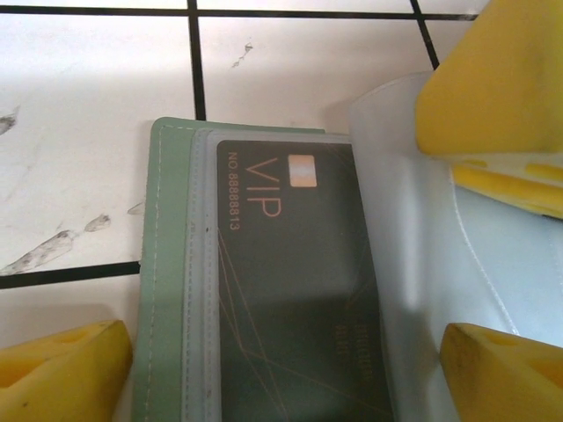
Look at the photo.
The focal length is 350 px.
1. How far back from the lens is point [107, 328]? Tell me briefly.
Its depth is about 8.5 cm.
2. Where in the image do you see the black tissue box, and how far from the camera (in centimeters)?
I don't see a black tissue box.
